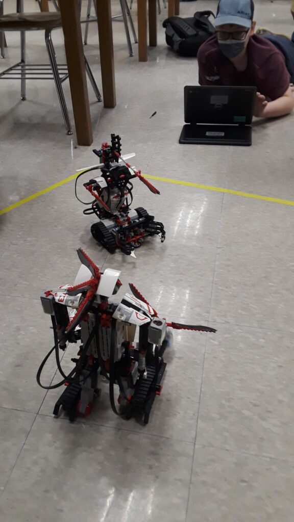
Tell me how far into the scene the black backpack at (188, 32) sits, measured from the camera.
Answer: Its depth is about 3.48 meters.
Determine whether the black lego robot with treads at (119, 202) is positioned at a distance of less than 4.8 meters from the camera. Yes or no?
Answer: yes
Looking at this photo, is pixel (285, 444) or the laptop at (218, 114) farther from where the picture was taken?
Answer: The laptop at (218, 114) is the more distant one.
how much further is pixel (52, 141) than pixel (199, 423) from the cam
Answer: by 0.97 meters
